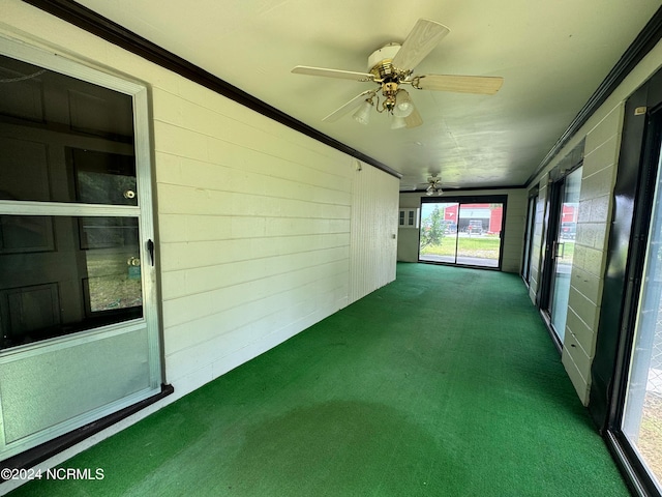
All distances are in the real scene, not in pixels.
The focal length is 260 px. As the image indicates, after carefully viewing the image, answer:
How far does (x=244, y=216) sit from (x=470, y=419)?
2.44 metres

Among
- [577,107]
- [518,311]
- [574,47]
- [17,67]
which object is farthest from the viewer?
[518,311]

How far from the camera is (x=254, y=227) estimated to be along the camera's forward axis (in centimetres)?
262

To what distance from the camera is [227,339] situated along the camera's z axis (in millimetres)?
2434

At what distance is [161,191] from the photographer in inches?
73.5

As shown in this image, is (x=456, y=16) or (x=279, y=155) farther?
(x=279, y=155)

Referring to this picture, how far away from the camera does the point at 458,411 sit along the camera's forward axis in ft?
6.47

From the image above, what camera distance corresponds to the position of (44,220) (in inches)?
57.5

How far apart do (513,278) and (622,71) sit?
20.4ft

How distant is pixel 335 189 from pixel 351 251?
1.11m

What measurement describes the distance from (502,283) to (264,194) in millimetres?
6103

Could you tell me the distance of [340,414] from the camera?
1.93 m

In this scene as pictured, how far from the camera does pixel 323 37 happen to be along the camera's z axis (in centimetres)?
161

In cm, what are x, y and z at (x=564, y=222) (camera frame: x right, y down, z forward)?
(300, -34, 340)

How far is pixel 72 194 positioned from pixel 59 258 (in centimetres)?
38

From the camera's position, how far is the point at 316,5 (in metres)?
1.36

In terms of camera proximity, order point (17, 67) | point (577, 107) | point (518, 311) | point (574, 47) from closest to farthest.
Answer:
point (17, 67) → point (574, 47) → point (577, 107) → point (518, 311)

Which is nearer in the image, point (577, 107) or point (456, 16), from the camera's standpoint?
point (456, 16)

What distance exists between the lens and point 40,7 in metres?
1.34

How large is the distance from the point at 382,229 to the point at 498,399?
3804 mm

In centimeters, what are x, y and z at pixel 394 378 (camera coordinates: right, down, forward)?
(58, 118, 239)

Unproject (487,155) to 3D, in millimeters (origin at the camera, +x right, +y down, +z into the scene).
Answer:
(2547, -1505, 4293)

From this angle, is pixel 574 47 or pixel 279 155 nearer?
pixel 574 47
